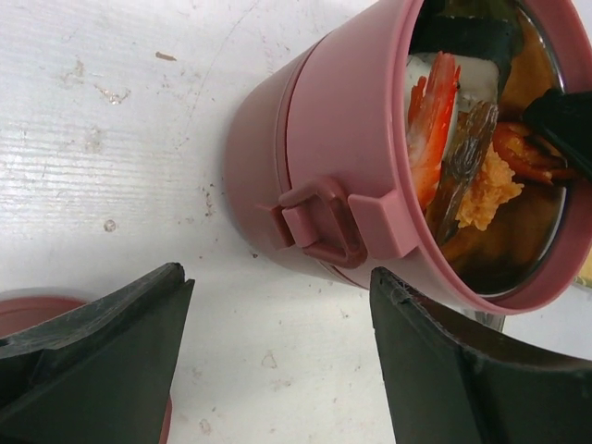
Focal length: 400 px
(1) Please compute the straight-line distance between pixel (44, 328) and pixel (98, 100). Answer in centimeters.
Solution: 18.3
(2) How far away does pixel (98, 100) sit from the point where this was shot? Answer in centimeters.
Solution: 22.9
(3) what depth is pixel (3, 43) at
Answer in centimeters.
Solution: 20.6
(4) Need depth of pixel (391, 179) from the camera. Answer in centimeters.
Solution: 12.5
